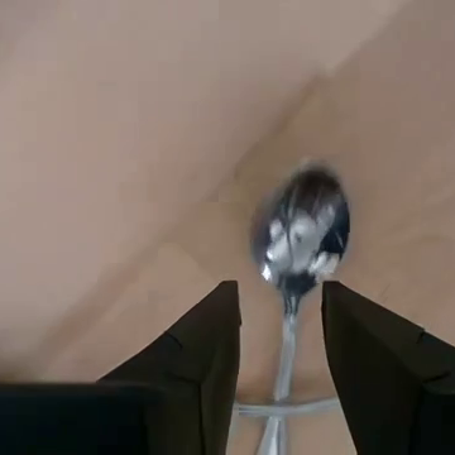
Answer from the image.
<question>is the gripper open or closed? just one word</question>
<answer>open</answer>
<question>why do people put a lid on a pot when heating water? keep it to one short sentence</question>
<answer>a lid traps heat so the water boils faster.</answer>
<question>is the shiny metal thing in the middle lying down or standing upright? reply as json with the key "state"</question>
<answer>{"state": "lying down"}</answer>
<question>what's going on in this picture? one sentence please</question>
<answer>a black gripper is over a shiny metal spoon on a tan surface, with another thin metal piece crossing the spoon's handle.</answer>
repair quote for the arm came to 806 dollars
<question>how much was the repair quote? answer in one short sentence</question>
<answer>the repair quote was 806 dollars.</answer>
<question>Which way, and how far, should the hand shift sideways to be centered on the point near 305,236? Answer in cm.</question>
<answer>1.2 centimeters to the right</answer>
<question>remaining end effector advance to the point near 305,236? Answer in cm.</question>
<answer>approximately 3.9 centimeters</answer>
